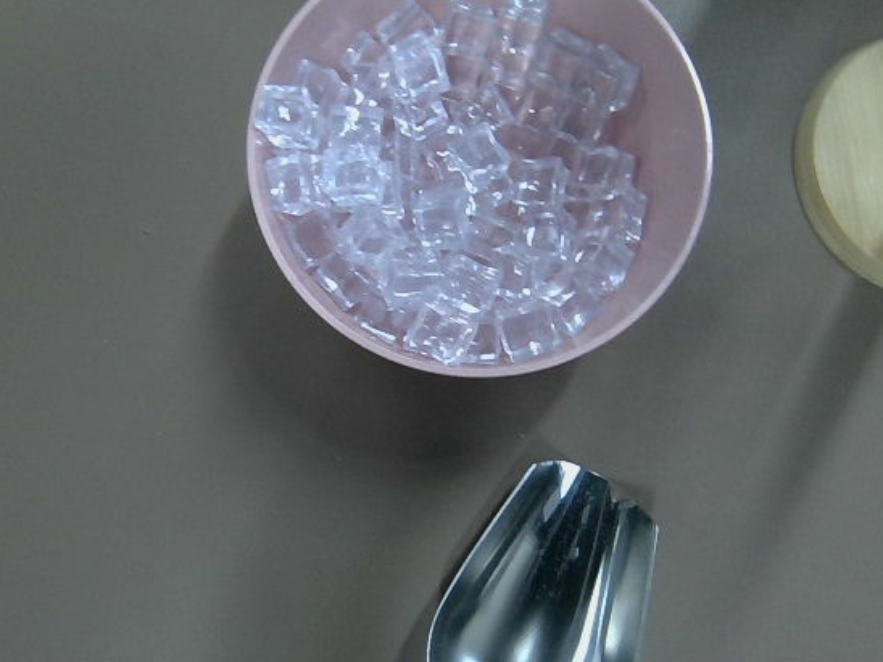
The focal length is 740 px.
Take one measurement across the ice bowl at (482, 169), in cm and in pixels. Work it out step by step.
Physical size ≈ 19.5 cm
Edge pixels: (248, 185), (709, 185)
Apparent size = 709 - 248 = 461 px
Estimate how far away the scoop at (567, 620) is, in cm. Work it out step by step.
Physical size ≈ 9.9 cm
Edge pixels: (440, 598), (642, 634)
Apparent size = sqrt((642 - 440)^2 + (634 - 598)^2) = 205 px
Distance from the camera = focal length * physical size / apparent size = 740 * 9.9 / 205 = 35.7 cm
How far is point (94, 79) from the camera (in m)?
0.432
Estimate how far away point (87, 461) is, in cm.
40.6
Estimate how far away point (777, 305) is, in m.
0.405
